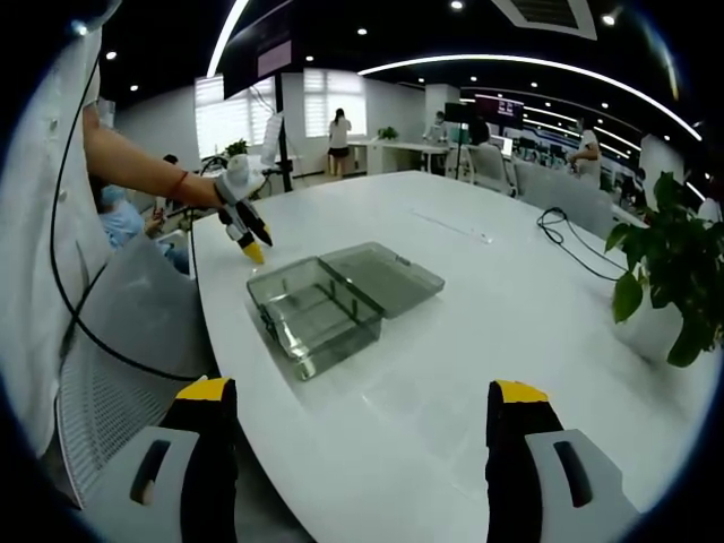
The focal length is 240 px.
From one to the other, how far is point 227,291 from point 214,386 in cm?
32.4

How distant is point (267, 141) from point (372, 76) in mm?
5554

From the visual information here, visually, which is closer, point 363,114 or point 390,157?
point 390,157

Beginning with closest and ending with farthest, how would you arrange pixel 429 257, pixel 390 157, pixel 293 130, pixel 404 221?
pixel 429 257 < pixel 404 221 < pixel 390 157 < pixel 293 130

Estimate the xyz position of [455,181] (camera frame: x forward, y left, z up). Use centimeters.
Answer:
(109.5, -47.5, 49.0)

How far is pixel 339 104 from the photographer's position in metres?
4.363

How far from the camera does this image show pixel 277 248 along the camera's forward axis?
483 millimetres

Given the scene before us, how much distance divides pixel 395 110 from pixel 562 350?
653.9 centimetres

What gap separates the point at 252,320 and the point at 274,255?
187 millimetres

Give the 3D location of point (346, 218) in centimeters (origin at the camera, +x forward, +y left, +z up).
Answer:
(61.4, 4.2, 15.2)

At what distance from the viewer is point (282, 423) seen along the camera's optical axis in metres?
0.188

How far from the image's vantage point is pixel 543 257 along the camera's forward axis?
0.450m

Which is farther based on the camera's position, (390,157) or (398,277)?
(390,157)

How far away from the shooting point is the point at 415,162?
4022 millimetres

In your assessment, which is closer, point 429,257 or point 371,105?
point 429,257

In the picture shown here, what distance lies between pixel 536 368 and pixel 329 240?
1.463ft

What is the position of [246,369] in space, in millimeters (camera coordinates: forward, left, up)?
(239, 135, -107)

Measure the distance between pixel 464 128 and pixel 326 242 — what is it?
12.207 ft

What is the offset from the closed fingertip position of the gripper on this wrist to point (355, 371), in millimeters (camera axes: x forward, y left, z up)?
(118, 11, -40)

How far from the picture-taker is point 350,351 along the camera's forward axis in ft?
0.828

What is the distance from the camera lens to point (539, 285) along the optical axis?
360 mm

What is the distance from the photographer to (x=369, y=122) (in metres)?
4.886

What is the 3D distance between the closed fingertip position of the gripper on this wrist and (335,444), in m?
0.104

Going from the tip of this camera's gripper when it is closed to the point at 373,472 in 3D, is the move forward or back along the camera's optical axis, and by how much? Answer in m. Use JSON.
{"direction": "forward", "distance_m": 0.026}

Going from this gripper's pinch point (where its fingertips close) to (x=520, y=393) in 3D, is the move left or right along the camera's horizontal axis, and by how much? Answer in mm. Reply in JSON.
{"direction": "right", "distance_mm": 67}

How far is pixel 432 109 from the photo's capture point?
4623 mm

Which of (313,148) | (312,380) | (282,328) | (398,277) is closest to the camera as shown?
(312,380)
